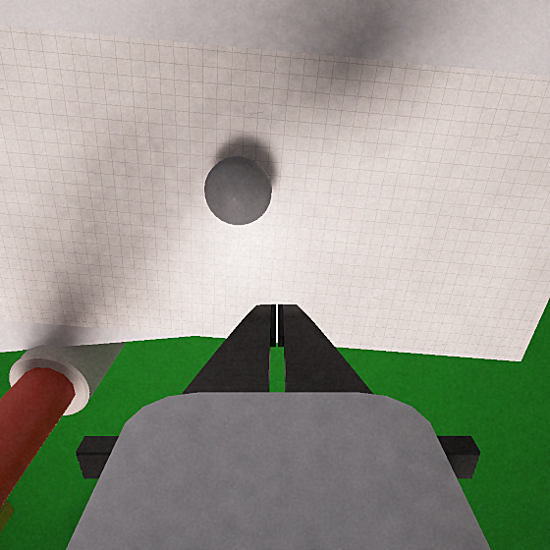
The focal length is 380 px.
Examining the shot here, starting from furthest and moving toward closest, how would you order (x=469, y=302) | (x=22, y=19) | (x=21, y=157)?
(x=469, y=302)
(x=21, y=157)
(x=22, y=19)

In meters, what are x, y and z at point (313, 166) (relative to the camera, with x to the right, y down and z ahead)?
(0.035, -0.097, 0.334)

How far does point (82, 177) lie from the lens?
1.124 feet

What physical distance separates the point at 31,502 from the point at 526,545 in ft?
8.031

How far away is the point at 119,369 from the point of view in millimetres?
1452

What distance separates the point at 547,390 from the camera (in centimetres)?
145.2

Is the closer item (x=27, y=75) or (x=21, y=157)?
(x=27, y=75)

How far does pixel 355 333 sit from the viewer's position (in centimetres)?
40.9

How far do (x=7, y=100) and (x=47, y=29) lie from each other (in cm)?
6.9

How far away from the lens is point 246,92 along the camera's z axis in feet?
1.018

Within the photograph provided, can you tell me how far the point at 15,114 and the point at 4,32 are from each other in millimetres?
60

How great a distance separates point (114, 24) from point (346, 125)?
19.9 cm

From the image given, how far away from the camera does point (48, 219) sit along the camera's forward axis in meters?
0.361

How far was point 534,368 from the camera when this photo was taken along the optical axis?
140.9 centimetres

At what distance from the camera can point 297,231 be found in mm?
361

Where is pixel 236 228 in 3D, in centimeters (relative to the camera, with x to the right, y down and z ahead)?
(-3.7, -4.5, 36.1)

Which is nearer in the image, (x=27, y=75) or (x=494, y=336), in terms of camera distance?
(x=27, y=75)
